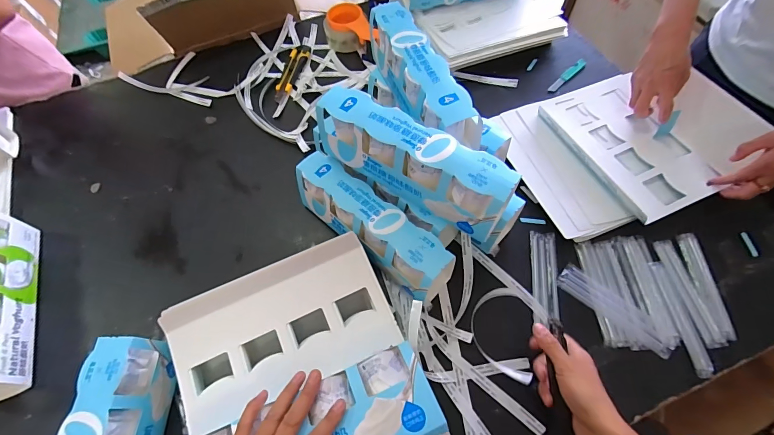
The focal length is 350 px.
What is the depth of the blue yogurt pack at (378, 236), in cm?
53.9
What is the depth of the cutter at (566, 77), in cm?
73.1
